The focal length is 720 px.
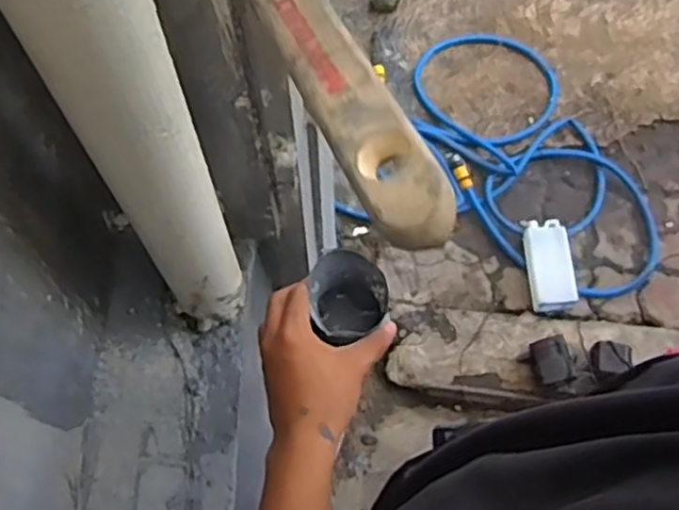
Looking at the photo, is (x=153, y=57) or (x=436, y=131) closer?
(x=153, y=57)

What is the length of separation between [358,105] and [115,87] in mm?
270

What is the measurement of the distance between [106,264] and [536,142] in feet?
4.504

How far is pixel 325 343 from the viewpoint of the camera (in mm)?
575

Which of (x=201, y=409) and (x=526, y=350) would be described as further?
(x=526, y=350)

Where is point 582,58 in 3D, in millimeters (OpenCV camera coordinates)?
(649, -524, 1943)

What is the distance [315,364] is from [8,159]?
0.919 ft

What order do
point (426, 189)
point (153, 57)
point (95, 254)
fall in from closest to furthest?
point (426, 189)
point (153, 57)
point (95, 254)

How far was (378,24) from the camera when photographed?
6.661 feet

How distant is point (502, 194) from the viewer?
180.9 cm

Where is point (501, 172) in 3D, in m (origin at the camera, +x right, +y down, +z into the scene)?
(0.398, -0.204, 1.782)

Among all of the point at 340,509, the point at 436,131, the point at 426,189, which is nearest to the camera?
the point at 426,189

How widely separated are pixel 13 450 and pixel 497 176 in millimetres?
1435

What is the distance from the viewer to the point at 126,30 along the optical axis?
0.378 m

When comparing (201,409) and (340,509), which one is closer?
(201,409)

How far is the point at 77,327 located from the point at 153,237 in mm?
150

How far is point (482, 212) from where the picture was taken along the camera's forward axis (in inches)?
69.81

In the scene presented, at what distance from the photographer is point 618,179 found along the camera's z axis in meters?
1.826

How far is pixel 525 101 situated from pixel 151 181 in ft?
5.227

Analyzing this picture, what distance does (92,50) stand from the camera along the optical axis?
0.378 metres

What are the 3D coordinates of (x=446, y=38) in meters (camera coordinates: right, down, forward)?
(0.302, -0.611, 2.039)

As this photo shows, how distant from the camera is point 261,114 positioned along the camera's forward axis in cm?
62.1

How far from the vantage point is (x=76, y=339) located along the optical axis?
0.684 m
